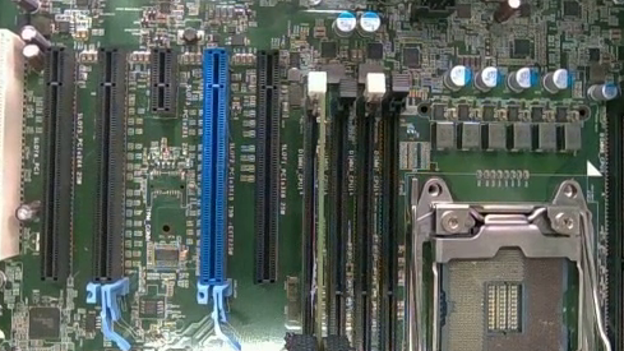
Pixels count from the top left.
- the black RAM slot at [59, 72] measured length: 90 millimetres
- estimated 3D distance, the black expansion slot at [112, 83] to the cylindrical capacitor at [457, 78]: 136 millimetres
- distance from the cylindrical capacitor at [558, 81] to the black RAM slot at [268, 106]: 116 millimetres
